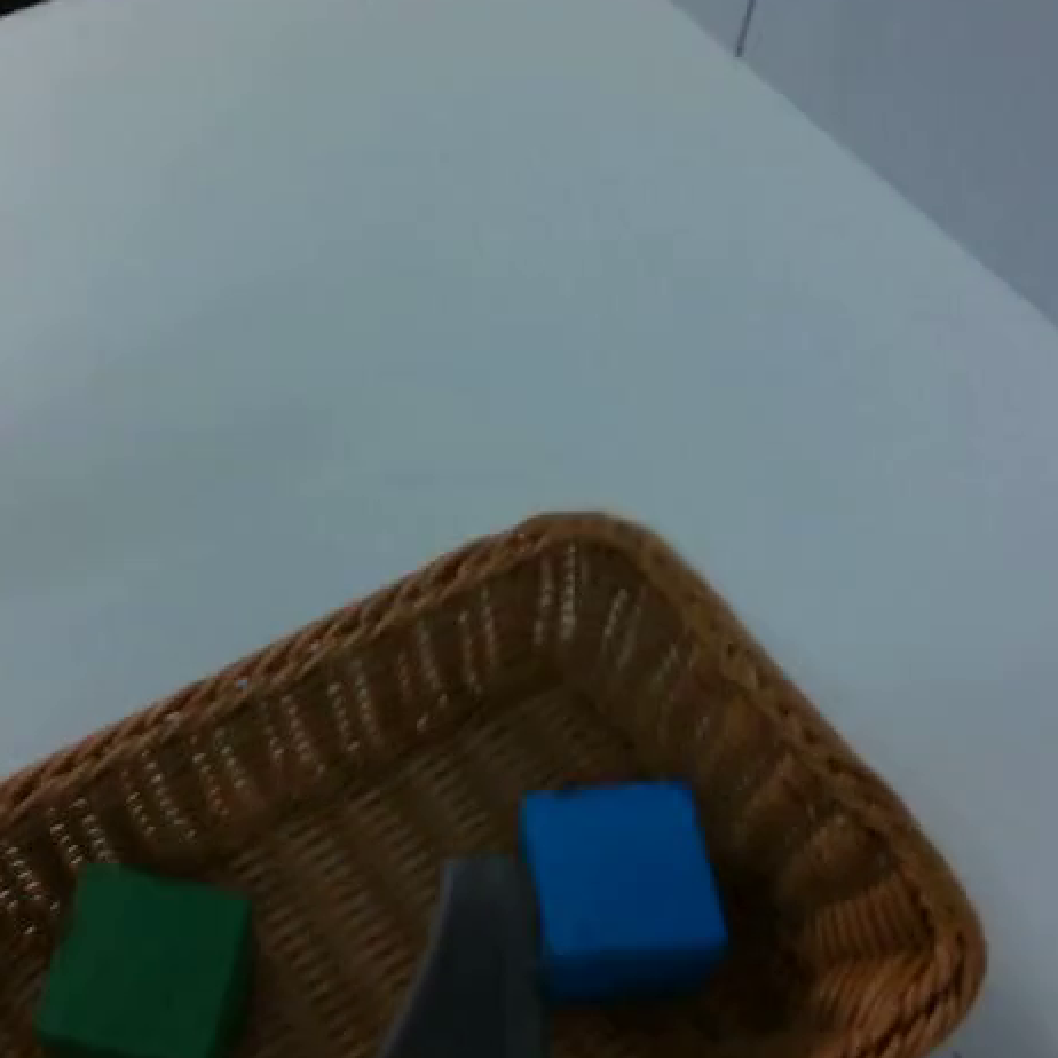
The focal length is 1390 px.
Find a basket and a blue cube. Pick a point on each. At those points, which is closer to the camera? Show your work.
Basket: pixel (312, 779), depth ≈ 46.3 cm
Blue cube: pixel (633, 924), depth ≈ 39.2 cm
Compare the depths: 39.2 < 46.3
Closer: blue cube
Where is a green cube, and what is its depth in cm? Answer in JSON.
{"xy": [147, 981], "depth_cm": 38.1}
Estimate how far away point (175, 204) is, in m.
0.630
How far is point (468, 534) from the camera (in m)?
0.536
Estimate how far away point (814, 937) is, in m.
0.436
